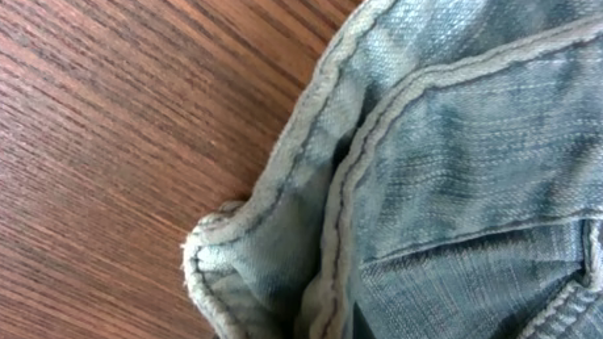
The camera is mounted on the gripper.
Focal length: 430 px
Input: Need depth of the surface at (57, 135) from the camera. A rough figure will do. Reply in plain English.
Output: The surface at (57, 135) has a depth from the camera of 81 millimeters.
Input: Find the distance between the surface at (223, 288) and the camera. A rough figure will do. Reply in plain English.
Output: From the viewpoint of this photo, the surface at (223, 288) is 86 millimeters away.
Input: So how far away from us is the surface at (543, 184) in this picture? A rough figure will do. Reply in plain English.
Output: Looking through the camera, the surface at (543, 184) is about 102 millimeters away.
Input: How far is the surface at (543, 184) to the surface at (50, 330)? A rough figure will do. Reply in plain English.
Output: Measured point to point, the surface at (543, 184) and the surface at (50, 330) are 120 millimeters apart.
